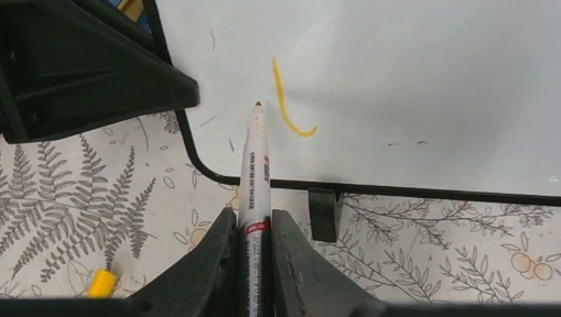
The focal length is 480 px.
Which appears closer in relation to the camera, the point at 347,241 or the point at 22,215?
the point at 347,241

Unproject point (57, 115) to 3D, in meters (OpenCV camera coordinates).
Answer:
(-0.102, -0.020, 0.214)

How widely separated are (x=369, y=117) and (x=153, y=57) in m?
0.100

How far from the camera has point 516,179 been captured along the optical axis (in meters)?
0.220

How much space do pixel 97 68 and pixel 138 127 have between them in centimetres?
10.5

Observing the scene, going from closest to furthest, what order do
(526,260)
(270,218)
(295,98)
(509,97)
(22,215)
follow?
(270,218) < (509,97) < (295,98) < (526,260) < (22,215)

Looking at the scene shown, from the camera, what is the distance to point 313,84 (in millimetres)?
213

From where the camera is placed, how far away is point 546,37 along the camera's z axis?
0.587ft

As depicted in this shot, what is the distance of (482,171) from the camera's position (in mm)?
221

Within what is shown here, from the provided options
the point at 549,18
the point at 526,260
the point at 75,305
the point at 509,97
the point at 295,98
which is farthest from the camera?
the point at 526,260

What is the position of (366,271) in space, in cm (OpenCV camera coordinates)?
(4.5, 6.0, 25.4)

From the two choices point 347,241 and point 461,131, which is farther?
point 347,241

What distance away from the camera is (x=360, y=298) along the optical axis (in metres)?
0.081

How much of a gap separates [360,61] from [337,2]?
0.027 metres

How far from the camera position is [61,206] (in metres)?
0.300

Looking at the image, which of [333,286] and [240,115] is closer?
[333,286]

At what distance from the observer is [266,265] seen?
121mm

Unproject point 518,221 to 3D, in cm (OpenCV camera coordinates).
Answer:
(12.1, 3.2, 24.7)

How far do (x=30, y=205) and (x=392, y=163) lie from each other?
0.763ft

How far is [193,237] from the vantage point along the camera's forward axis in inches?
10.92

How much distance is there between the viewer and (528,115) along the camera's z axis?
199 millimetres

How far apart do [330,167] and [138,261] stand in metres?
0.129

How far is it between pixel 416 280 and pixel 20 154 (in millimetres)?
267
